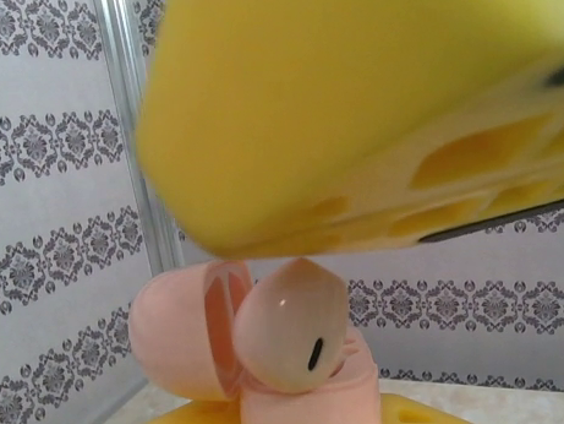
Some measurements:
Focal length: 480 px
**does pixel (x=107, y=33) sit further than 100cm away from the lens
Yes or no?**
No

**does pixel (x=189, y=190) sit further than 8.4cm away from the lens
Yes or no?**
No

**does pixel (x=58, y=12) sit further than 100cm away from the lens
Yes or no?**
No

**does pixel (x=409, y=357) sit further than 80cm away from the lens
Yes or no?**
No

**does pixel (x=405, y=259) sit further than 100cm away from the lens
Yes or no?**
No

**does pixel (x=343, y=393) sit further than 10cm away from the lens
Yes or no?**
No

